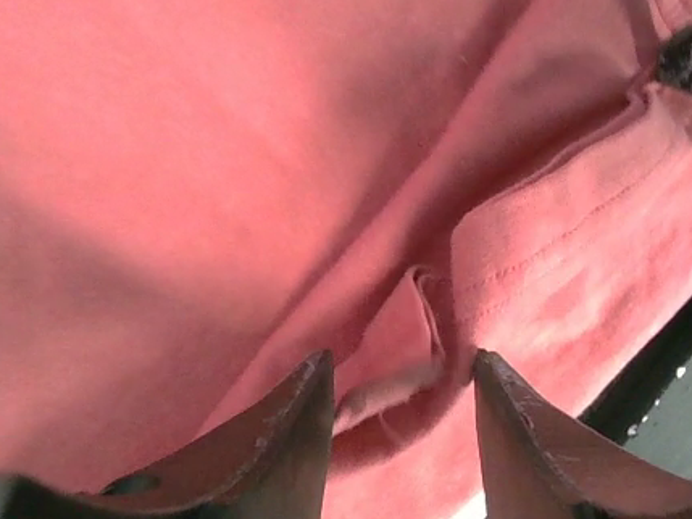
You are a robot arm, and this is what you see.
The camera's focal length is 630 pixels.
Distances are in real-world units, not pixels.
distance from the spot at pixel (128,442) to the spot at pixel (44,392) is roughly 2.4 cm
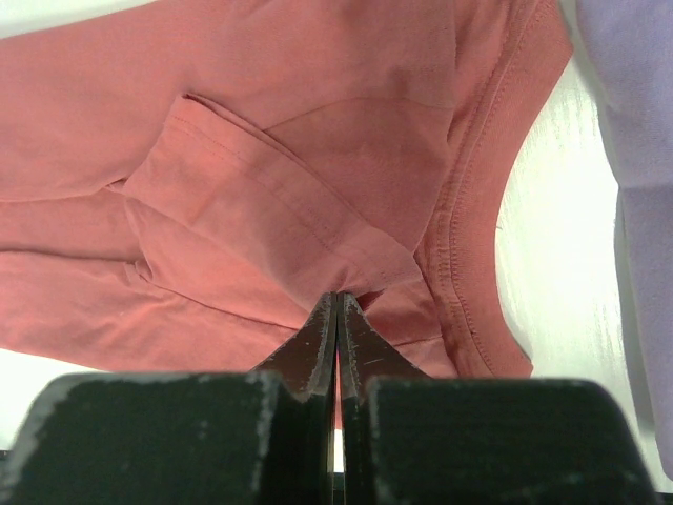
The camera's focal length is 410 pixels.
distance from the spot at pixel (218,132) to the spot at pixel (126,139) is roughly 7.7 cm
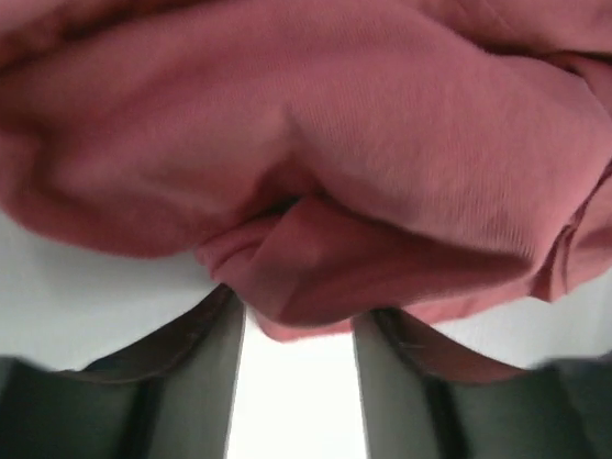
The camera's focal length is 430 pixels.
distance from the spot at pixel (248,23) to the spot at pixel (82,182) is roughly 5.8 cm
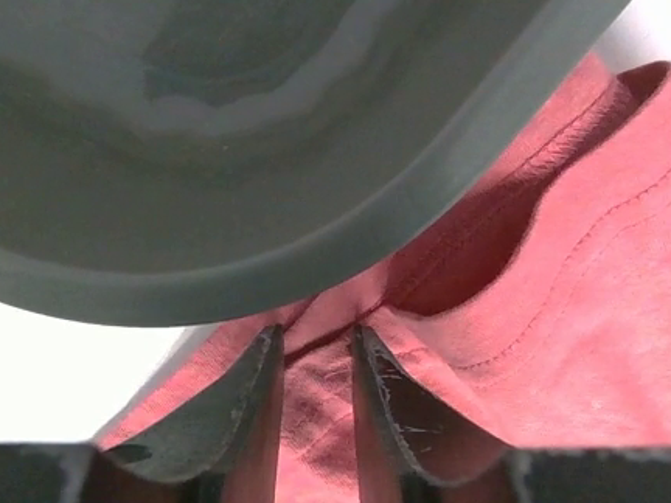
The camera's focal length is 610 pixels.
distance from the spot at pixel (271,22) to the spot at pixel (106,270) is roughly 7.5 cm
